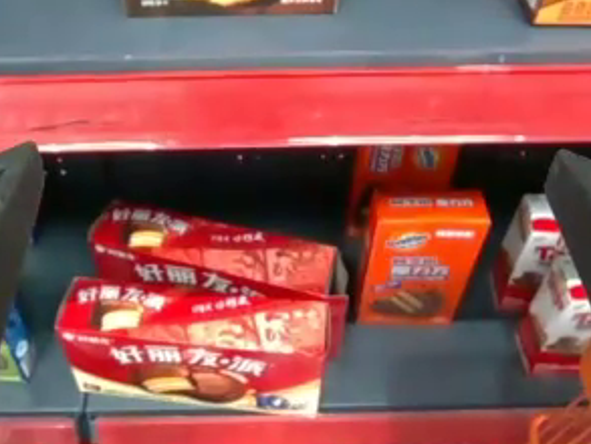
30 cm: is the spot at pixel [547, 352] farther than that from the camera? yep
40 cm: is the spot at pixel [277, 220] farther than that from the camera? yep
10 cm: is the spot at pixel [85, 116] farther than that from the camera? yep
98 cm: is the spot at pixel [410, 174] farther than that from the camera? nope
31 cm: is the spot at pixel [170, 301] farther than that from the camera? yep
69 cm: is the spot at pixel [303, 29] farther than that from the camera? nope
